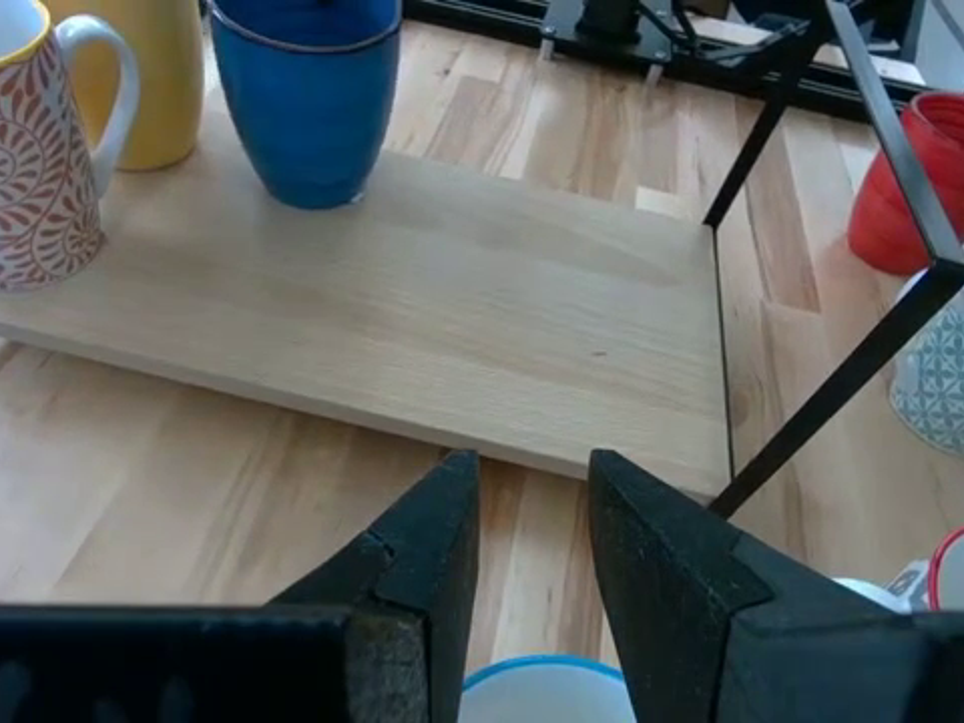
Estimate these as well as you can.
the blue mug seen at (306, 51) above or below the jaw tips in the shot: Above
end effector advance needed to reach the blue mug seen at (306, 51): 21.4 cm
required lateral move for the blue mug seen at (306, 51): Left
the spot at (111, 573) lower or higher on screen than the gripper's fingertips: Lower
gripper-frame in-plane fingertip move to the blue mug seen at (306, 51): 8.8 cm to the left, 8.8 cm up
